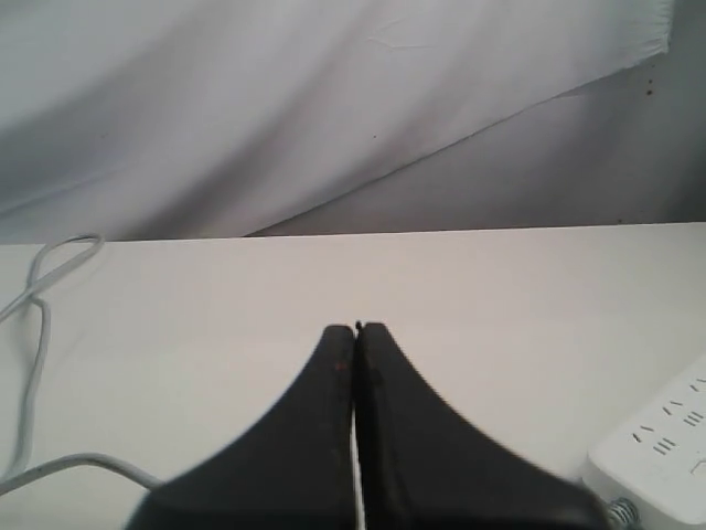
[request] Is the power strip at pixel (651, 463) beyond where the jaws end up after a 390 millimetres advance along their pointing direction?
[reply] nope
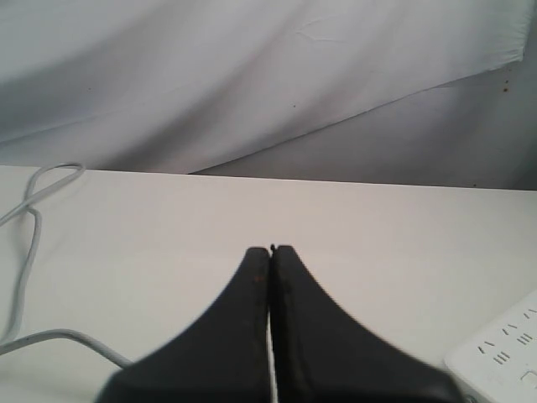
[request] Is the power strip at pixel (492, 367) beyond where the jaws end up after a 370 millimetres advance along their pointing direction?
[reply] nope
